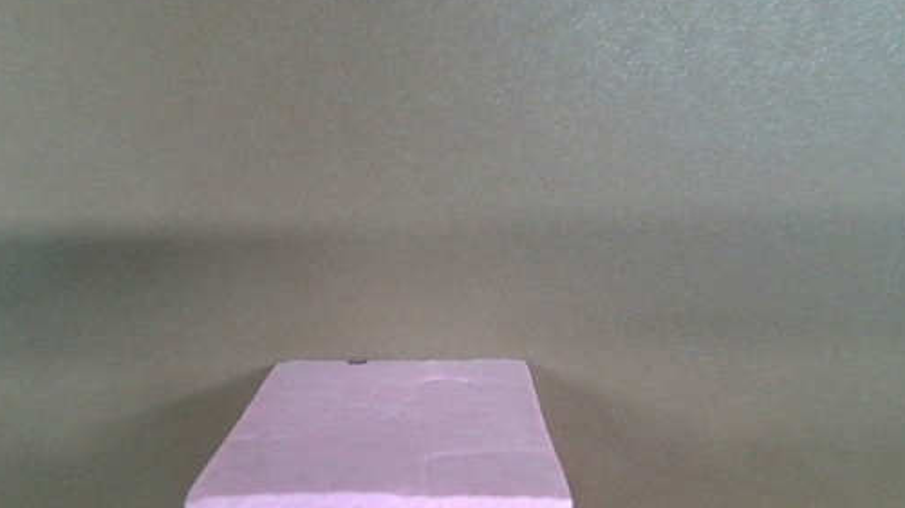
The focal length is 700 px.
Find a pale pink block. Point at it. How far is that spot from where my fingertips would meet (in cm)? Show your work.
Where the fingertips would meet: at (397, 507), depth: about 16.4 cm
Pale pink block: at (400, 476), depth: about 11.0 cm
Forward = object depth - fingertip depth = 11.0 - 16.4 = -5.4 cm
Right of the fingertips: about 0.4 cm
Down from the fingertips: about -2.5 cm
Distance = sqrt(forward^2 + right^2 + down^2) = sqrt((-5.4)^2 + 0.4^2 + (-2.5)^2) = 6.0 cm
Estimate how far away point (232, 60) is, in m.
0.157
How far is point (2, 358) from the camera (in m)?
0.168
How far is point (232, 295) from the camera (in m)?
0.165
